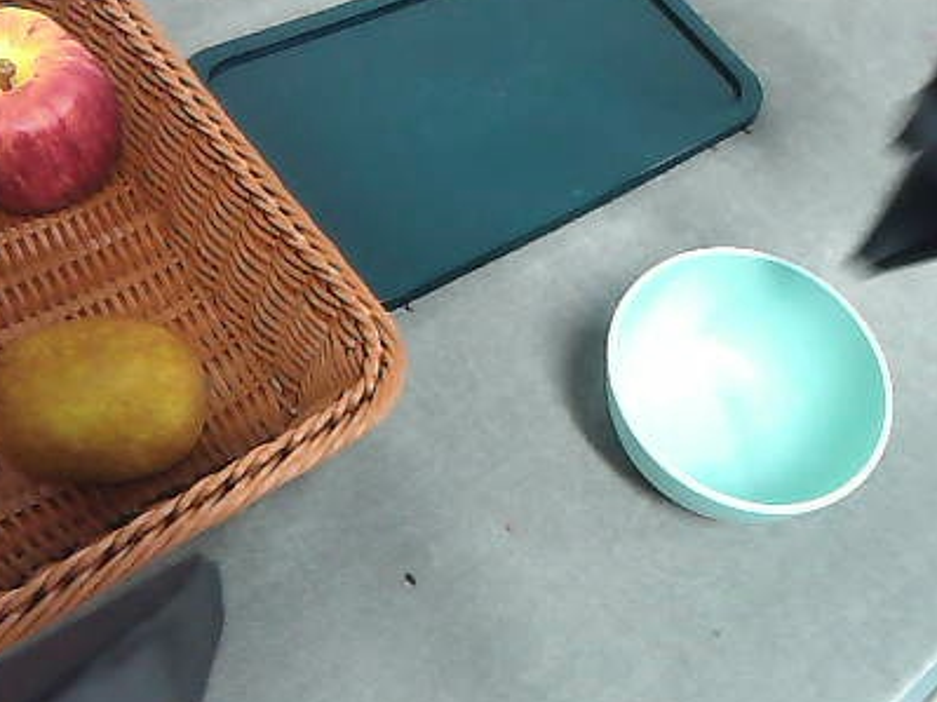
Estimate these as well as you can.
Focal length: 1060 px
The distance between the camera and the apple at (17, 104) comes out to 39.3 centimeters.
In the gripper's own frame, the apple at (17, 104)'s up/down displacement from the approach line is 0.9 centimeters up.
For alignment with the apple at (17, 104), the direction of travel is left.
